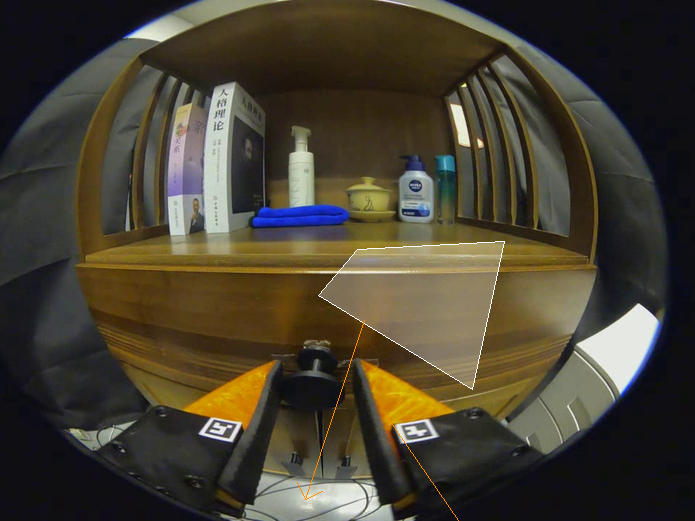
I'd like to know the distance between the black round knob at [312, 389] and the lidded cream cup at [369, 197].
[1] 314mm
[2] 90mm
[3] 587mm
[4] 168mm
[1] 314mm
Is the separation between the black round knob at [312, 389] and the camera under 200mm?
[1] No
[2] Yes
[2] Yes
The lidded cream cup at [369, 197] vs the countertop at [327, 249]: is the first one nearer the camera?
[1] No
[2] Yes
[1] No
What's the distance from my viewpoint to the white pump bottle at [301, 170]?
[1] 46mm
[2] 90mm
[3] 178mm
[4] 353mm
[4] 353mm
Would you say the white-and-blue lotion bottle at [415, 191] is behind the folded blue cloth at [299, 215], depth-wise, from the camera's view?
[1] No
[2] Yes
[2] Yes
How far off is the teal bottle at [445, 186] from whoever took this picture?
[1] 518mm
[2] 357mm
[2] 357mm
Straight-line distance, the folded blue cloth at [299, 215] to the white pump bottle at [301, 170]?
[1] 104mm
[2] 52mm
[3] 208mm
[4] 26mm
[1] 104mm
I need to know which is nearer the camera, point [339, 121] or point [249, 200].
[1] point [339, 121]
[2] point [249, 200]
[2] point [249, 200]
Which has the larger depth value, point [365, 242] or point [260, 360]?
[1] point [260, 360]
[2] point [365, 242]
[2] point [365, 242]
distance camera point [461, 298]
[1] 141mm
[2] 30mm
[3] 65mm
[1] 141mm
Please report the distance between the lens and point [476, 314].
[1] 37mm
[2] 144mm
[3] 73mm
[2] 144mm
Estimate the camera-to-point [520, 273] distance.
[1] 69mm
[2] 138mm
[2] 138mm
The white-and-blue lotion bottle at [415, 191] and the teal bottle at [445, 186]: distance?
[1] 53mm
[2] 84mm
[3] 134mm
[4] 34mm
[1] 53mm
